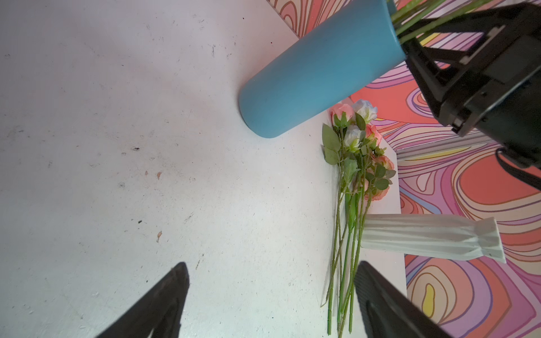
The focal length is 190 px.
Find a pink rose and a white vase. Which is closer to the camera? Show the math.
Pink rose: pixel (335, 111), depth ≈ 48.9 cm
White vase: pixel (440, 236), depth ≈ 35.6 cm
Depths: 35.6 < 48.9
Closer: white vase
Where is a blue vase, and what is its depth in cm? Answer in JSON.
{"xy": [350, 49], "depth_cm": 19.6}
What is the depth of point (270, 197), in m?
0.322
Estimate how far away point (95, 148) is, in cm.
18.7
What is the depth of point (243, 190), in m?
0.289
